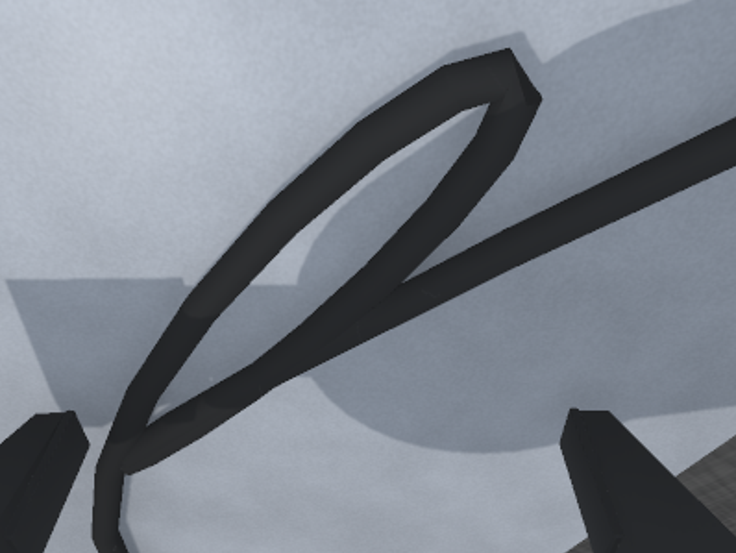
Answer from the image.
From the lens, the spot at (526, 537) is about 164 millimeters away.
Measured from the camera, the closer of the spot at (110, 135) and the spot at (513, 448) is the spot at (110, 135).
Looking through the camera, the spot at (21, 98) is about 86 millimeters away.
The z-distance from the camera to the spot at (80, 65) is 84 millimeters.
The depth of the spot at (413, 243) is 95 millimeters.
